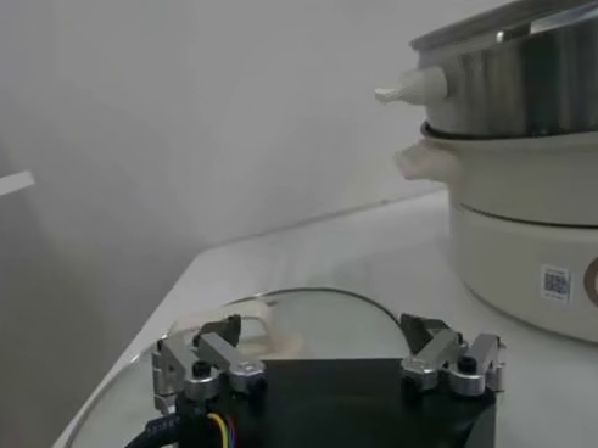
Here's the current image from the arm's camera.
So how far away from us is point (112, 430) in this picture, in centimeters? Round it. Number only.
32
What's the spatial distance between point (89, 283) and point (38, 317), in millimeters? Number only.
144
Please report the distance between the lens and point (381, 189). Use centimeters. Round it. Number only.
66
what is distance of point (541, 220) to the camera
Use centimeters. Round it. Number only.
25
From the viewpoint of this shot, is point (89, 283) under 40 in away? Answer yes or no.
Yes.
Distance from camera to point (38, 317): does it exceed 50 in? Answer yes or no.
No.
